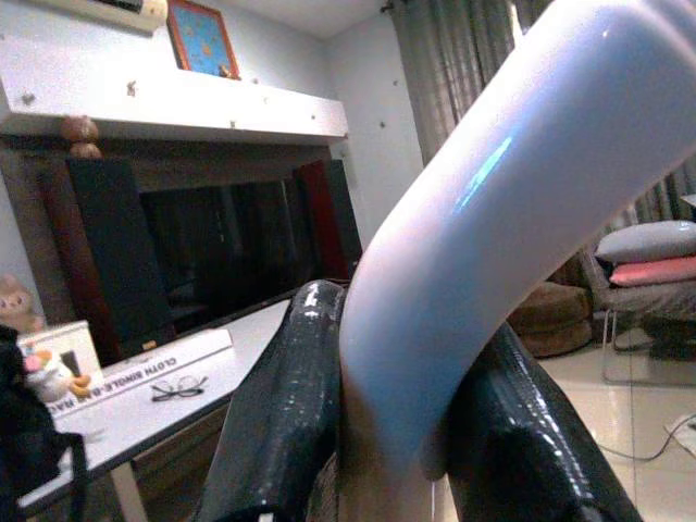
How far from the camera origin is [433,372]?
0.062m

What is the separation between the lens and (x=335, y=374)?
0.204 ft

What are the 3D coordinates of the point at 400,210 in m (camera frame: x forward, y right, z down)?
(0.065, 0.008, -0.007)

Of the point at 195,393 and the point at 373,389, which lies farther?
the point at 195,393

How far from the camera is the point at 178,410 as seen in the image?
0.944 m

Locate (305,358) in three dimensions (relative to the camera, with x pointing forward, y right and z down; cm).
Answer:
(6.2, -0.6, 1.4)

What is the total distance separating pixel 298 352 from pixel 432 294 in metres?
0.021

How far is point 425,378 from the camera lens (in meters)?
0.062

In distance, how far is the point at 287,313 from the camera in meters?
0.080

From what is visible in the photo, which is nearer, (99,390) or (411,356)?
(411,356)

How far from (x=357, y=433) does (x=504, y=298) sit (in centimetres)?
3.0

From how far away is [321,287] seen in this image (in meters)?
0.083

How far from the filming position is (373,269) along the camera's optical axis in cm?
6.4

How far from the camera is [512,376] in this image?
0.062 metres

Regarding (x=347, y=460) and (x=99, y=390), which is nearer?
(x=347, y=460)

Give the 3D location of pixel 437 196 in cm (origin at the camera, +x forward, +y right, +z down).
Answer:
(6.0, 1.2, -0.8)

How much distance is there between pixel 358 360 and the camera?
64 mm

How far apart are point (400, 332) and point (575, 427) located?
25 millimetres

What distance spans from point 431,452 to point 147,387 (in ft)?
4.028

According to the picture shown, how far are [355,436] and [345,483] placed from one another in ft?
0.035
